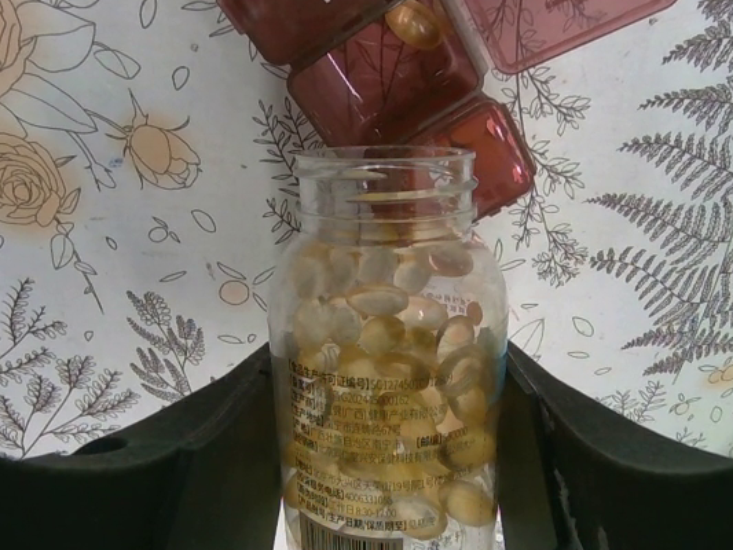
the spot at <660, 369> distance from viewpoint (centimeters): 20
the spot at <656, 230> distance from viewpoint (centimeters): 17
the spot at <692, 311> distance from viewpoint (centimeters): 19
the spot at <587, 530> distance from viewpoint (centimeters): 7
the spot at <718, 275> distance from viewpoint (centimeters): 18
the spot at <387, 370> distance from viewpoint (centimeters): 10
